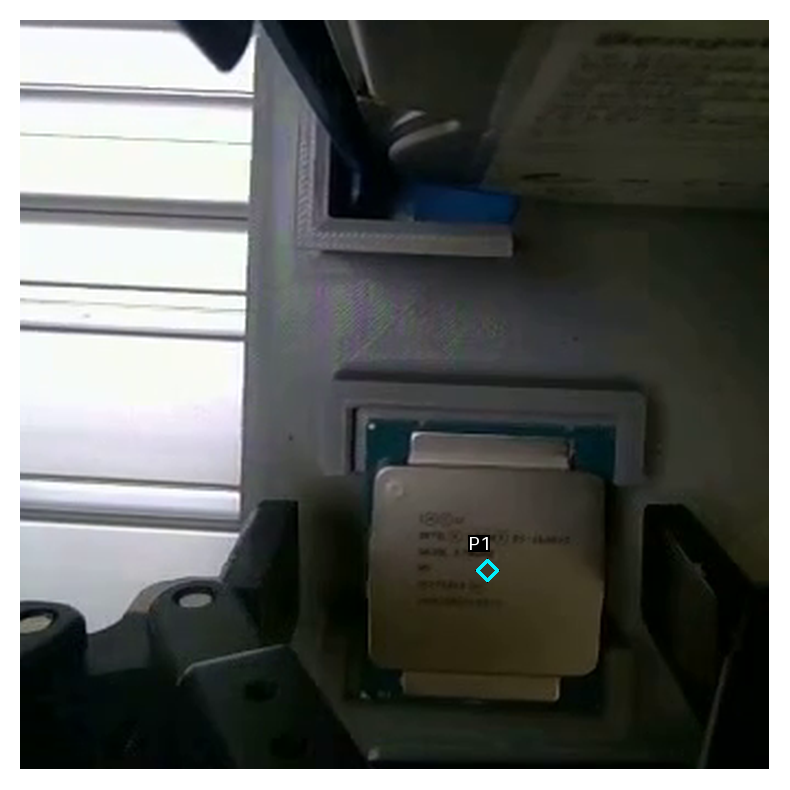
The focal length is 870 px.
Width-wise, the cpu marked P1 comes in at 4.2 centimetres.
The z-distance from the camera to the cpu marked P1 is 15.1 centimetres.
